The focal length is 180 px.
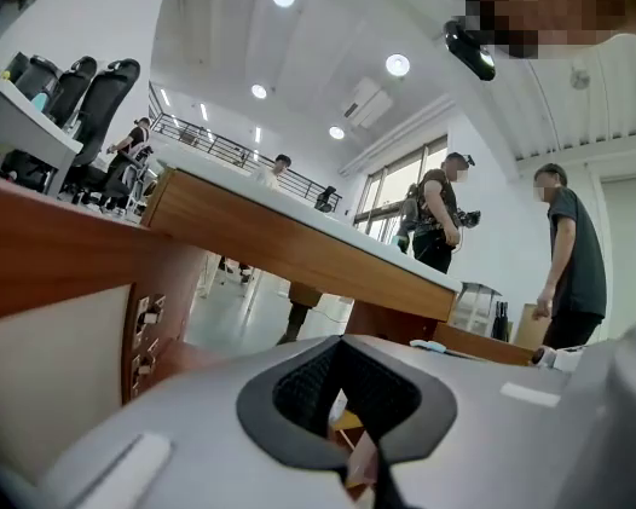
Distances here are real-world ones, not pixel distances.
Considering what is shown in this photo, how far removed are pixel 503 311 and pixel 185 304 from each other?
2.59 m

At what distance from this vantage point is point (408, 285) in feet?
0.98

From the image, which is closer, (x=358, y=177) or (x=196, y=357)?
(x=196, y=357)

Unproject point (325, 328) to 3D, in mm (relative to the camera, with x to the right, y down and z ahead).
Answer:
(58, 618, 1473)

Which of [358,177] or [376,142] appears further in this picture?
[358,177]

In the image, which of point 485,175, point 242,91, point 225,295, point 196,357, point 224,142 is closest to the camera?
point 196,357

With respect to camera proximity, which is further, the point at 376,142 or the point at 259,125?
the point at 259,125

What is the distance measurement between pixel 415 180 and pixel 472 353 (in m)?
4.71

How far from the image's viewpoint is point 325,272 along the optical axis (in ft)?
0.80

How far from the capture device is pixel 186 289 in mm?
409

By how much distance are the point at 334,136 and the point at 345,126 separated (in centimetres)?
56.6

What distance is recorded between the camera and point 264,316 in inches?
51.45

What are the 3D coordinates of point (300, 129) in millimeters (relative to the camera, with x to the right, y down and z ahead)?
(-735, -4606, 5965)

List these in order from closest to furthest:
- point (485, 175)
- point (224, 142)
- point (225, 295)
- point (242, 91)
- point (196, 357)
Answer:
1. point (196, 357)
2. point (225, 295)
3. point (485, 175)
4. point (242, 91)
5. point (224, 142)

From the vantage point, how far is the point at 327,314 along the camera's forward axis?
1976mm

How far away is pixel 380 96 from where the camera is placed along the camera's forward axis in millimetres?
3601

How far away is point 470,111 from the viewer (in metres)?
1.14

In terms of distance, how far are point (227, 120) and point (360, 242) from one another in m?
8.44

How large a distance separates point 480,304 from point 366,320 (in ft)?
6.58

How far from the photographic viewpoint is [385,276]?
0.28 metres

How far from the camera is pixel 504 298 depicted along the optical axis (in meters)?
1.45

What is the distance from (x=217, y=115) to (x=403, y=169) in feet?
23.38

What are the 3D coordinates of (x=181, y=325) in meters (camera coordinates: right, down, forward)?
(-0.386, 0.202, 0.445)
